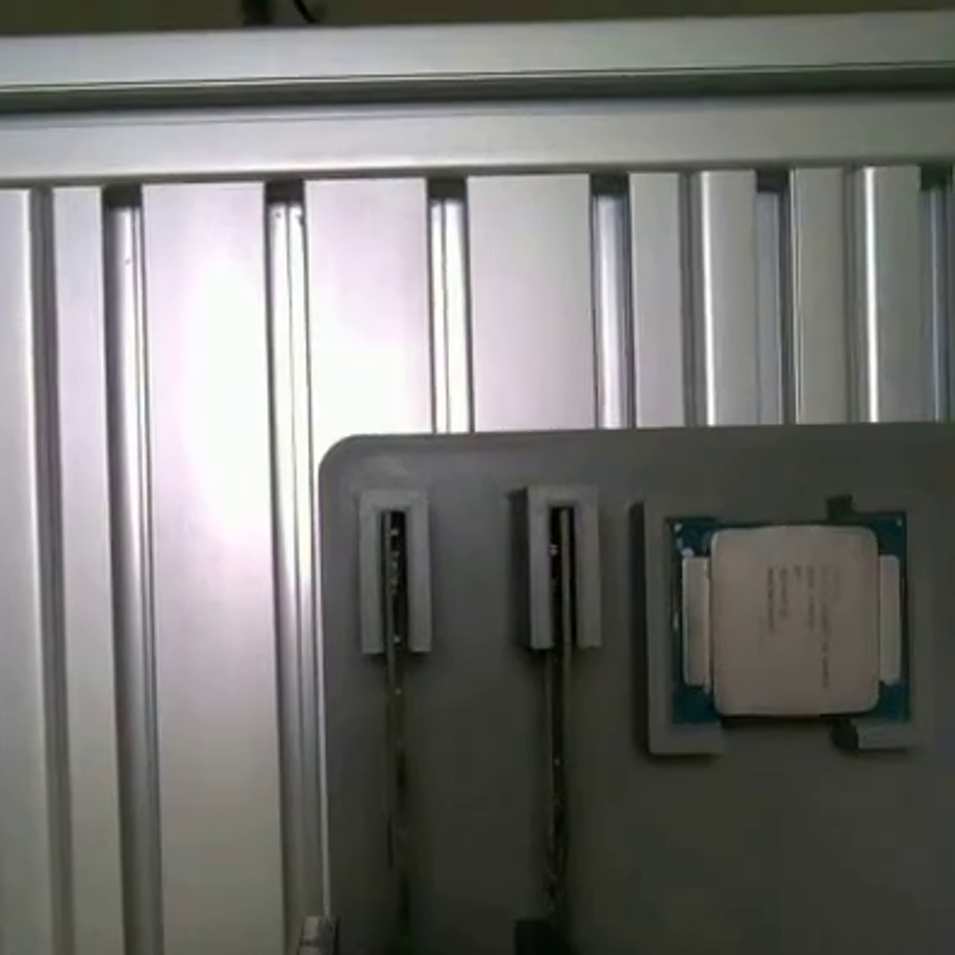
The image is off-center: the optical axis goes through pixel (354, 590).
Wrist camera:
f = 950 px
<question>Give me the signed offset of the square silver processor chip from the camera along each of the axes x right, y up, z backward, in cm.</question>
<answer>(9.7, 0.0, -20.9)</answer>
